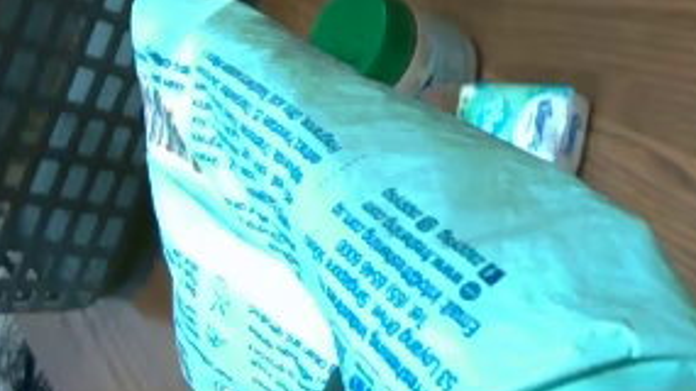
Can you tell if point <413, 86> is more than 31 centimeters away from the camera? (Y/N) Y
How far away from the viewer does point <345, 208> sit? 8.7 centimeters
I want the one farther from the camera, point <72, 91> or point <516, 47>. point <72, 91>
